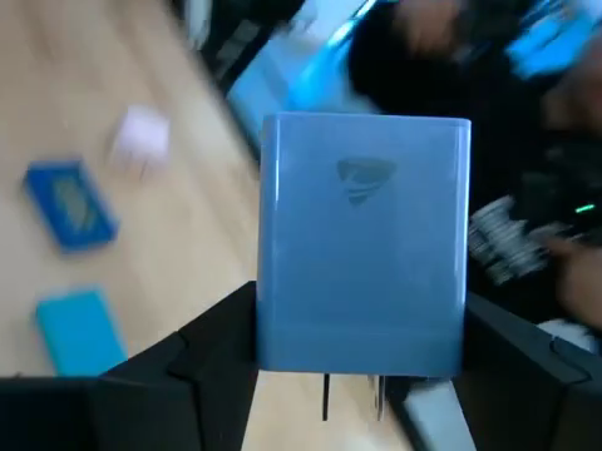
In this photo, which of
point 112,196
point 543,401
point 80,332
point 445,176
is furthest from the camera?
point 112,196

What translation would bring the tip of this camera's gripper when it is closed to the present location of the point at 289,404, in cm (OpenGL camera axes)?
(-2.3, -12.5, -21.9)

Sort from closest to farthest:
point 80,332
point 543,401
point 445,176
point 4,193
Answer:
point 543,401 → point 445,176 → point 80,332 → point 4,193

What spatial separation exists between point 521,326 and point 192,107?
0.432 meters

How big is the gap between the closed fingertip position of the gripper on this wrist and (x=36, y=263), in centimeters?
23.3

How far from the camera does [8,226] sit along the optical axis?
0.847 feet

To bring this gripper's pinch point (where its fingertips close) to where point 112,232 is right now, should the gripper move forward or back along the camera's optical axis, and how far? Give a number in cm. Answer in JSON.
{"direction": "forward", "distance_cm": 18.0}

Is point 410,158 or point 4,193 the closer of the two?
point 410,158

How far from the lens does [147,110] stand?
397 millimetres

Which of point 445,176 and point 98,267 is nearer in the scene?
point 445,176

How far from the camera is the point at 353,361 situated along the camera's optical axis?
8.4 centimetres

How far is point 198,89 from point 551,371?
477 mm

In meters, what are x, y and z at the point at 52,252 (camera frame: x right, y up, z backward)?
(-0.162, -0.018, -0.267)

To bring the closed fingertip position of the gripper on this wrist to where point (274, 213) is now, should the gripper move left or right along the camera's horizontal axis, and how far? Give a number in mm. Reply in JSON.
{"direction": "left", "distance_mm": 19}

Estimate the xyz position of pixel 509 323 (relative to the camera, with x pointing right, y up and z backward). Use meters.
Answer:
(0.041, -0.019, -0.078)

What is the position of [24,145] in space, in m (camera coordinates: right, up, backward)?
(-0.197, 0.057, -0.294)

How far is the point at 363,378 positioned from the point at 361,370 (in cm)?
34.4

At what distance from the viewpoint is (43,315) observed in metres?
0.231

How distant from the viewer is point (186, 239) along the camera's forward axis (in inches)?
13.62

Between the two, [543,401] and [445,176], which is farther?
[445,176]

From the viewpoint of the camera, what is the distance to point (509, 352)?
71 mm

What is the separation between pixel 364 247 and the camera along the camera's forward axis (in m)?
0.083

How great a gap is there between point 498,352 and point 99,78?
407mm

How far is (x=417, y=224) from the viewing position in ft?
0.271

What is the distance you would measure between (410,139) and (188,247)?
28.8 cm

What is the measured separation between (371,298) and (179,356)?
3.9cm

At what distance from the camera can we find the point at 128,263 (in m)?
0.299
